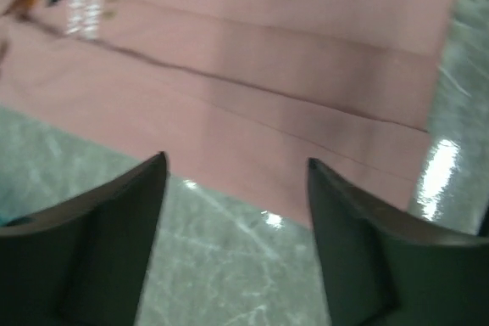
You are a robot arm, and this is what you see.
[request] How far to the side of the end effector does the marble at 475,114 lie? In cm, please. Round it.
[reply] Right: 15 centimeters
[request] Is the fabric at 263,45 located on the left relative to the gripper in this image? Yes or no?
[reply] No
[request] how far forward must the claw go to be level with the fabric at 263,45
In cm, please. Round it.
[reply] 13 centimeters
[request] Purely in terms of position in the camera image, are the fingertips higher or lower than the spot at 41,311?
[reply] Higher
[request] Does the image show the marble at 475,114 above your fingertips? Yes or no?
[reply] Yes
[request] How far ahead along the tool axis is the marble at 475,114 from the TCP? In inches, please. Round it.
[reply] 2 inches
